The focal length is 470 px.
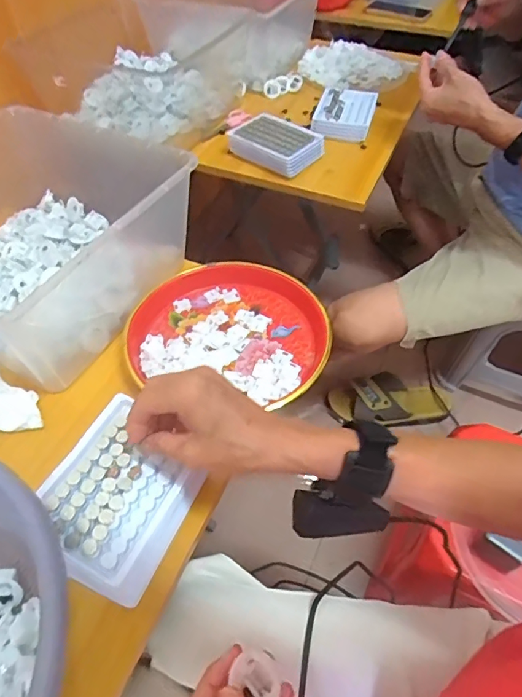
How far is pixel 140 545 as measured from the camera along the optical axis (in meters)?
0.349

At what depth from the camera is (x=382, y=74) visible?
0.959 meters

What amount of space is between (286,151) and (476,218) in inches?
15.48

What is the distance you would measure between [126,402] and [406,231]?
3.503 ft

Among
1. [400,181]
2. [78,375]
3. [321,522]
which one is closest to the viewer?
[321,522]

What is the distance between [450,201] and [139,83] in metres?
0.662

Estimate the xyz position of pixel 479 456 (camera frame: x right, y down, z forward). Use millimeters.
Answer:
(153, 75, 328)

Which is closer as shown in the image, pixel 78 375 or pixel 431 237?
pixel 78 375

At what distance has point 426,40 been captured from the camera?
45.94 inches

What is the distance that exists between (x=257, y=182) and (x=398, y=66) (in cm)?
48.5

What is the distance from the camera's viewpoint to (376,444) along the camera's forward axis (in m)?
0.323

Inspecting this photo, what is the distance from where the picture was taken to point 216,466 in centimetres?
32.4

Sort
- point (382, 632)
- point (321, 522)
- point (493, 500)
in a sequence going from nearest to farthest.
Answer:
point (493, 500), point (321, 522), point (382, 632)

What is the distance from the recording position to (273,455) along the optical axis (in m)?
0.319

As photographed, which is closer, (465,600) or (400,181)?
(465,600)

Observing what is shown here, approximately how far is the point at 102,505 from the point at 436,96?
727 mm

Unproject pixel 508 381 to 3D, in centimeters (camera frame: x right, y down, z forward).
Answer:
(52.7, 7.1, 100.2)

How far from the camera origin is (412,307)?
2.402 ft

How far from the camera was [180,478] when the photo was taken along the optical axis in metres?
0.376

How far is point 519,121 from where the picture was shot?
0.665 m

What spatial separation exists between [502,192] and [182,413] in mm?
755

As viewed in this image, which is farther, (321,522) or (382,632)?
(382,632)

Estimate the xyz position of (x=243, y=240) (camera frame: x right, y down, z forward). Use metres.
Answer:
(-0.040, -0.249, 1.082)
